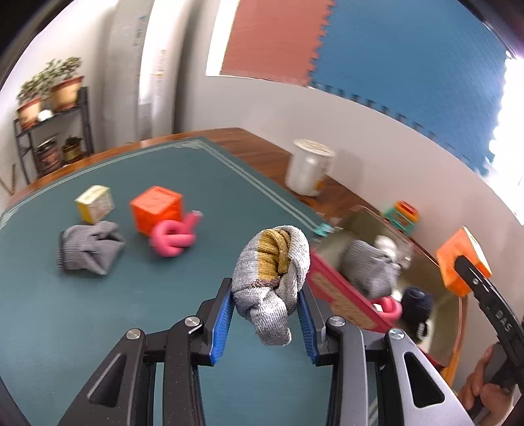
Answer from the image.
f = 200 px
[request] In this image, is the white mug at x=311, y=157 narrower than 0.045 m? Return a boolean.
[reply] False
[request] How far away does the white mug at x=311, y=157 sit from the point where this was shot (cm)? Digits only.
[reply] 36.7
